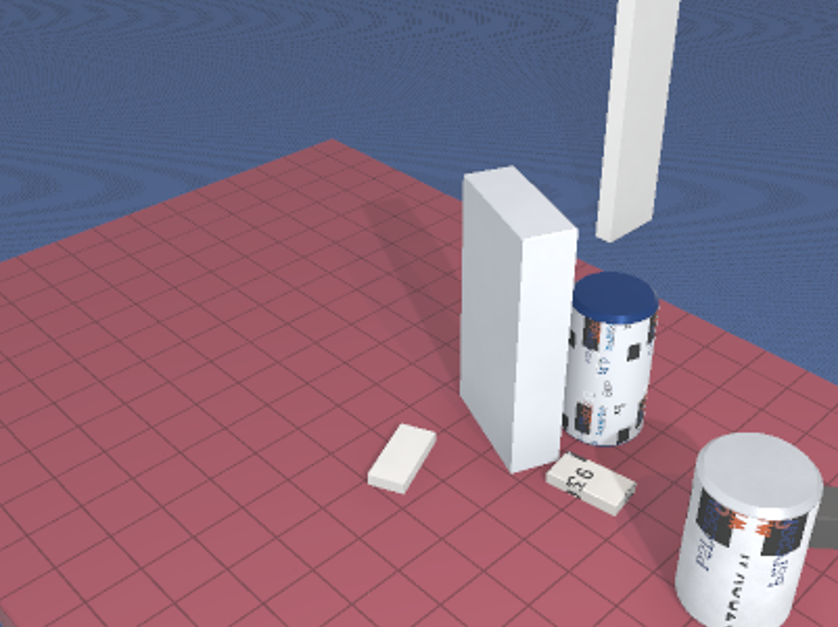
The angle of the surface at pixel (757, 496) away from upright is 89°.
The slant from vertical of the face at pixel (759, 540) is 0°.
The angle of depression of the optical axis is 34°.
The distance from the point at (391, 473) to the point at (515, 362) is 5.0 inches.
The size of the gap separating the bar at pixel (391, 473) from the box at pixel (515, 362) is 1.5 inches.
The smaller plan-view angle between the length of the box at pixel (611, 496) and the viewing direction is 52°.
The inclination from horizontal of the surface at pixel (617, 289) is 0°.
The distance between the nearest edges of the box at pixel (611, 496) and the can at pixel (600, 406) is 0.8 inches.
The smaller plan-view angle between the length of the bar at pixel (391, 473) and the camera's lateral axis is 67°.
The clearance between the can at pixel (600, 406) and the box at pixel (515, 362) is 0.7 inches.
